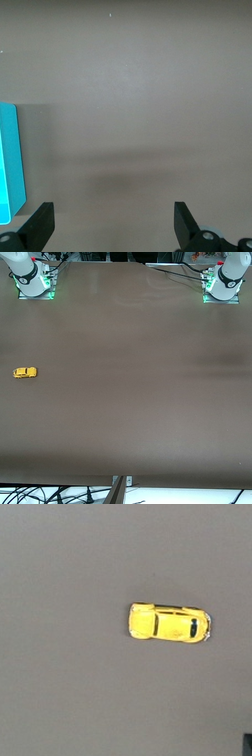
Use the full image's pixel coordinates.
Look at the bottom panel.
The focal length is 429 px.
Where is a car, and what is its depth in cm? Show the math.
Location: (169, 621)
Edges: (128, 620), (210, 627)
Size in pixels = sqrt((210 - 128)**2 + (627 - 620)**2) = 82 px
Real size ~ 11.2 cm
Depth = focal length * real size / size in pixels = 429 * 11.2 / 82 = 58.6 cm
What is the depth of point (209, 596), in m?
0.591
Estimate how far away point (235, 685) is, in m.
0.603
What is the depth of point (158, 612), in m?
0.571
